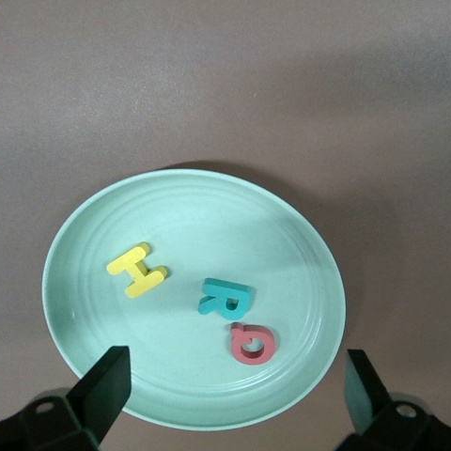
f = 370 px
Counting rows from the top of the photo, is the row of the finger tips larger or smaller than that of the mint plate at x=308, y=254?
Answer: larger
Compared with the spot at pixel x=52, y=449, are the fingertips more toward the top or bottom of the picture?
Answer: top
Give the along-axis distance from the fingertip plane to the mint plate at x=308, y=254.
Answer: ~7.9 cm
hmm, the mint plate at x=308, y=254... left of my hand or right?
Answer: right
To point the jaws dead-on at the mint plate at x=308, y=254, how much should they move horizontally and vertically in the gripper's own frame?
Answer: right by 4.1 cm, up by 3.9 cm
